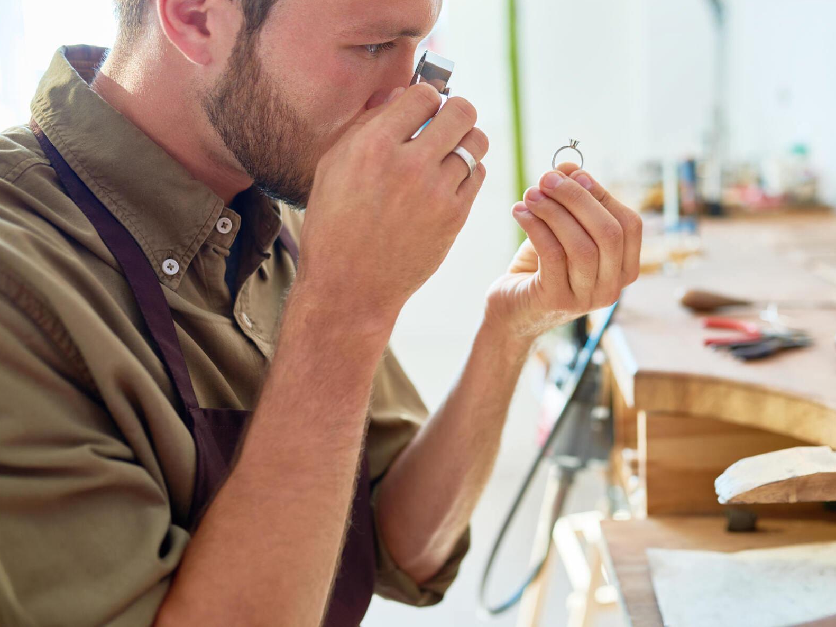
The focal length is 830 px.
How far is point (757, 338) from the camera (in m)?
1.152
